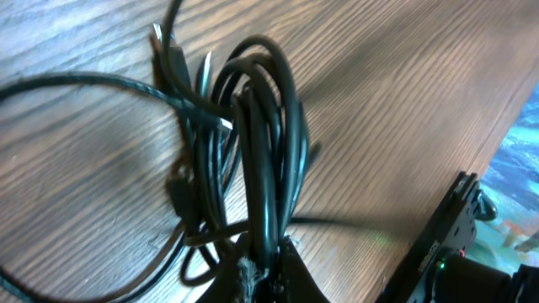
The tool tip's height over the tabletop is 9.3 centimetres.
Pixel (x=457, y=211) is 2.4 centimetres above the tabletop.
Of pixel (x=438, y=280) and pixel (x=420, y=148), pixel (x=420, y=148) is lower.
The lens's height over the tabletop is 16.8 centimetres.
